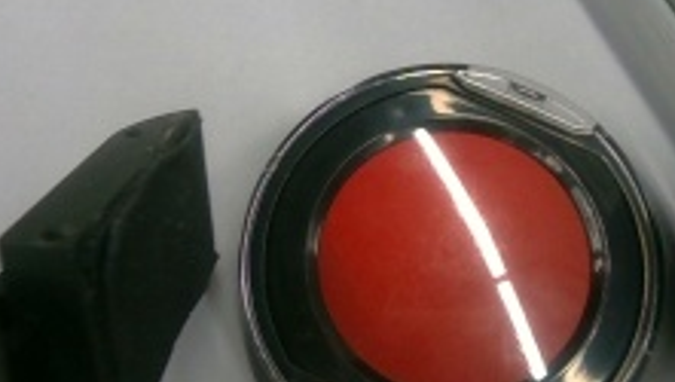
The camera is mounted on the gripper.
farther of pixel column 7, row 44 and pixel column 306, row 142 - Pixel column 7, row 44.
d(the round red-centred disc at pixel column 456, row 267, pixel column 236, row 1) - 67 mm.
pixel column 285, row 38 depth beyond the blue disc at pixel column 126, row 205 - Not in view.
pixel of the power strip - Not found.
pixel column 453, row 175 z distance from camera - 93 mm.
